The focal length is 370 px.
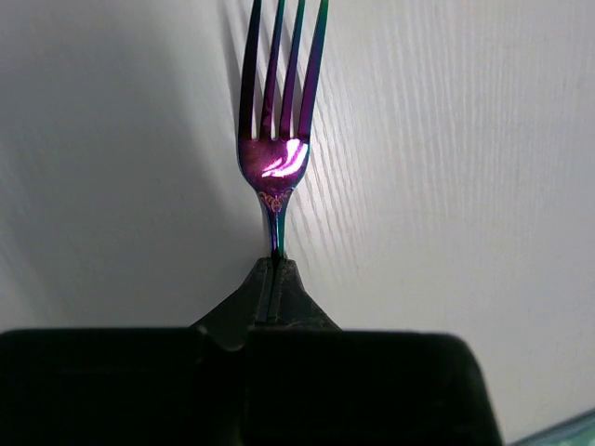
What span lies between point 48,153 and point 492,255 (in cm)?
19.2

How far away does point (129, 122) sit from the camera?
12.1 centimetres

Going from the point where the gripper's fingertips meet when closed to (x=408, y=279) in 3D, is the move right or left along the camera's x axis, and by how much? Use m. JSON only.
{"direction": "right", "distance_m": 0.061}

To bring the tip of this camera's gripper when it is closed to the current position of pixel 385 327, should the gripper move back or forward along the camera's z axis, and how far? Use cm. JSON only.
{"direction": "forward", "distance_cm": 2.9}

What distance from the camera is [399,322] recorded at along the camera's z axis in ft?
0.590

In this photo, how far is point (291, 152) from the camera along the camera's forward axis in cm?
13.0

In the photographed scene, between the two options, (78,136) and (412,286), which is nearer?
(78,136)

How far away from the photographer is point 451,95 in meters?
0.144

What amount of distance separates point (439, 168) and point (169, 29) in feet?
0.379

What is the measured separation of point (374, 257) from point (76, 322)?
0.125m

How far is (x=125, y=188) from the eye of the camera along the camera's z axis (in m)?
0.128

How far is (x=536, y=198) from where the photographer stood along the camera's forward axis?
17.3cm

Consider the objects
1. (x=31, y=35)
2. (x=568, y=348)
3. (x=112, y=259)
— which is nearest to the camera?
(x=31, y=35)

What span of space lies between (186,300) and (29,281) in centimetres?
5.6

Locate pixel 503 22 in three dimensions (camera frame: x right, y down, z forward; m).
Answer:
(0.082, -0.079, 0.139)

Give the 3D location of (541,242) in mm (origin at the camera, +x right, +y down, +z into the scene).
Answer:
(127, 8, 183)

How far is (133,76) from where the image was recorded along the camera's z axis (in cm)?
11.6

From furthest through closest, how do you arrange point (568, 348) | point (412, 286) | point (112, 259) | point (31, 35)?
1. point (568, 348)
2. point (412, 286)
3. point (112, 259)
4. point (31, 35)

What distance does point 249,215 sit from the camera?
142mm

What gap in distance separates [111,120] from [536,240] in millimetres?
198

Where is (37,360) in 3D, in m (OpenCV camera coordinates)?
(-0.023, 0.012, 0.033)

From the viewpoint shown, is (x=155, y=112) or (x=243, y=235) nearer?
(x=155, y=112)

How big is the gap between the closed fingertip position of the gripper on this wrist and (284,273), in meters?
0.026

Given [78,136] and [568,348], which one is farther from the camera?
[568,348]

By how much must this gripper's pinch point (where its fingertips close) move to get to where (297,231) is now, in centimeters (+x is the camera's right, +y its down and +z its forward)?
(0.8, -1.5, 0.0)

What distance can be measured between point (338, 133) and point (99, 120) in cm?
8.4

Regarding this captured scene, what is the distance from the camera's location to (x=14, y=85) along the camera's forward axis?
0.110m
